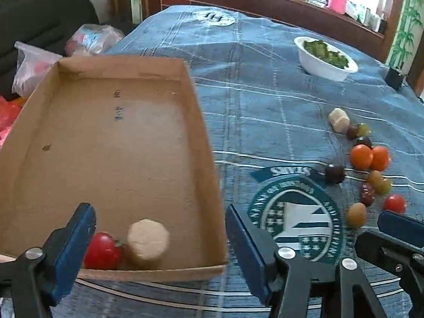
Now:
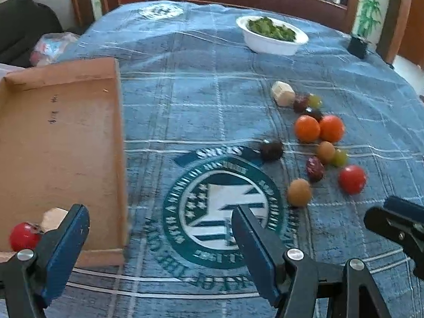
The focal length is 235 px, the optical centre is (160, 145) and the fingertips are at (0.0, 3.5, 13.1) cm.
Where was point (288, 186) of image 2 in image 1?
[348, 209]
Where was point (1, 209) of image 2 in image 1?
[60, 211]
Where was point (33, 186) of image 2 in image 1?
[100, 188]
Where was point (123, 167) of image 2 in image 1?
[216, 179]
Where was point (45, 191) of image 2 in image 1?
[116, 195]
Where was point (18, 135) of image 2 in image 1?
[75, 128]
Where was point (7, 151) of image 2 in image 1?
[63, 145]
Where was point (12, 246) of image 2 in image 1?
[86, 259]
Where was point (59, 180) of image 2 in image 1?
[132, 183]
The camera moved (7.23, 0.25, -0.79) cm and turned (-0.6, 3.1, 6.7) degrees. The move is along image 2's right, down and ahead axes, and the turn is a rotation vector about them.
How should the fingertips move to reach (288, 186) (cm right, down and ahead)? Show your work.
In image 1: (348, 209)
Lens distortion: too large to triangulate
Depth by eye ≈ 20.1 cm
Right of the camera ≈ 12.5 cm
Down from the camera ≈ 4.0 cm
Offset = (right, down, depth) − fingertips = (12.5, 4.0, 20.1) − (0.0, 3.5, 13.1) = (12.5, 0.5, 7.0) cm
Between the fingers? no
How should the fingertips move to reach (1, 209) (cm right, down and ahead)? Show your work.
In image 1: (60, 211)
Lens distortion: too large to triangulate
Depth by eye ≈ 19.7 cm
Right of the camera ≈ -16.6 cm
Down from the camera ≈ 6.7 cm
Offset = (right, down, depth) − fingertips = (-16.6, 6.7, 19.7) − (0.0, 3.5, 13.1) = (-16.6, 3.2, 6.6) cm
Between the fingers? no
